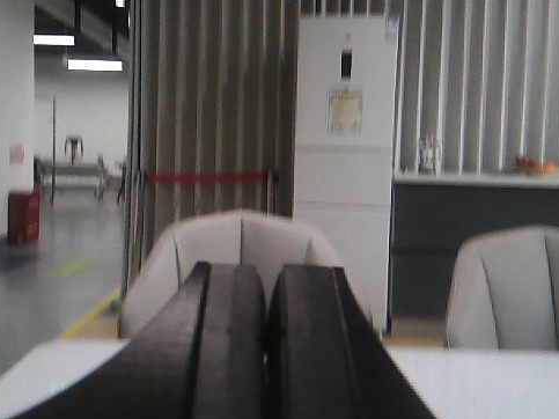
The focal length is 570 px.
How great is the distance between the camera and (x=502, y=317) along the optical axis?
3.553ft

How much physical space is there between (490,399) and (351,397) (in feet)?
2.402

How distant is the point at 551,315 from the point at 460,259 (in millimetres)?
193

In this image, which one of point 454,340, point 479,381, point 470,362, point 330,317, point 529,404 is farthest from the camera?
point 454,340

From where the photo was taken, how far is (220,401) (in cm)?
7.7

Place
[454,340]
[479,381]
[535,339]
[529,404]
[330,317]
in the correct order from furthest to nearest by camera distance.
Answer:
[535,339] > [454,340] > [479,381] > [529,404] > [330,317]

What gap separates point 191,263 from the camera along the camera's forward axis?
1.160 m

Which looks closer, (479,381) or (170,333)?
(170,333)

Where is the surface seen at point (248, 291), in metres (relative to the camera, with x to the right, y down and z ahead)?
(-0.006, 0.015, 0.105)

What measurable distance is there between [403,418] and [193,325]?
0.034m

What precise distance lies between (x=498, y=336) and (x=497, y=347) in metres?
0.021

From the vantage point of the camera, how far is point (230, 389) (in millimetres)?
79

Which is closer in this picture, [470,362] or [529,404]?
[529,404]

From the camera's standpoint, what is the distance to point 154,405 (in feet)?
0.237

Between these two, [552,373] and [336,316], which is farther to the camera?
[552,373]

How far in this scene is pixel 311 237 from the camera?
1207 millimetres

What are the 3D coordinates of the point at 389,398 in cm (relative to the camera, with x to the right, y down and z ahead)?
(1.5, 2.5, 7.8)

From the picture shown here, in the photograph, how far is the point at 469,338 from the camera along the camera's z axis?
101.8cm

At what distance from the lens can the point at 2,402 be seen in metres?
0.686

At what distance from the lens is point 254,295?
0.104 m

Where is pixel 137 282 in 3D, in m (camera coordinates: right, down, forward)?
(-0.273, 0.140, 1.097)

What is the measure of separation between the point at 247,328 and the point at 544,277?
1.155 m

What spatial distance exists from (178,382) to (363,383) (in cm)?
2.5
